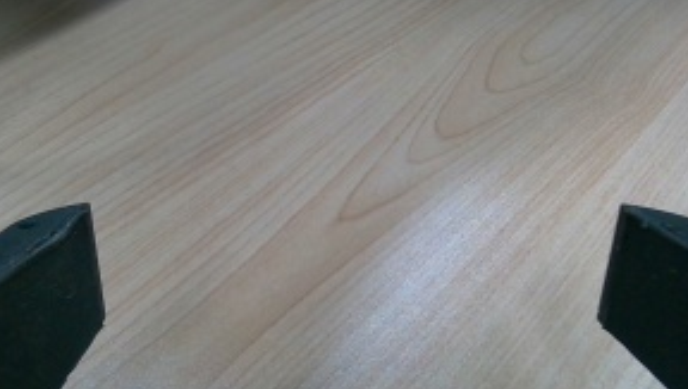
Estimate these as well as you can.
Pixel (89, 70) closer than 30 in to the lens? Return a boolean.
True
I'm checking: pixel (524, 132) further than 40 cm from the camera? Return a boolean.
False
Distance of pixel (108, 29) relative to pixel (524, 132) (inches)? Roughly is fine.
10 in or so.
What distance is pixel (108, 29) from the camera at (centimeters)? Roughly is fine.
I'd estimate 32 cm.
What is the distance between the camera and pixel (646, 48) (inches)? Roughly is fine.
11 in from the camera.
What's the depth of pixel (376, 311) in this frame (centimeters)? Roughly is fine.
Close to 18 cm.
